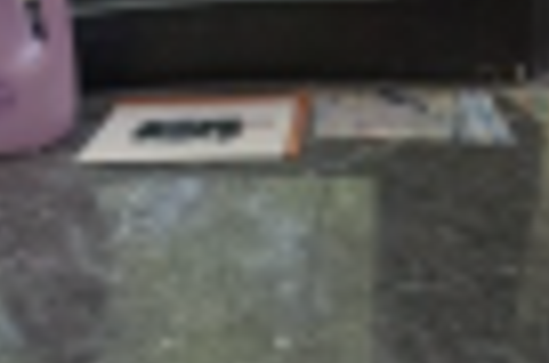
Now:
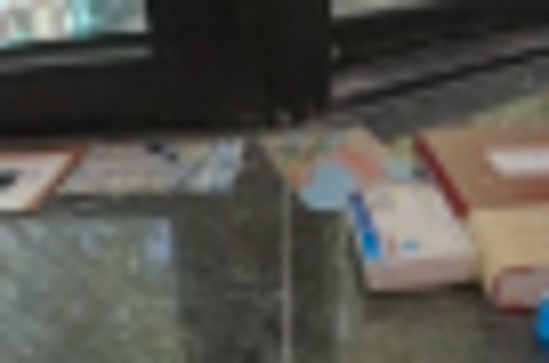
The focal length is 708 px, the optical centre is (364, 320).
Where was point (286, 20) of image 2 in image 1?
out of view
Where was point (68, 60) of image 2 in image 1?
out of view
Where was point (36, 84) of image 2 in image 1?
[241, 22]
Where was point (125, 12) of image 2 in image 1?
out of view
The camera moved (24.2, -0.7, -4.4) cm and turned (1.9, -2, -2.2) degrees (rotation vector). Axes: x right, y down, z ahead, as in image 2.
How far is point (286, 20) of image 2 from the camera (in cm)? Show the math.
Match in image 1: out of view, so can't triangulate
Depth by eye ≈ 57.9 cm
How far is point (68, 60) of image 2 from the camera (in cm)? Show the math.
Match in image 1: out of view, so can't triangulate
Depth by eye ≈ 59.4 cm
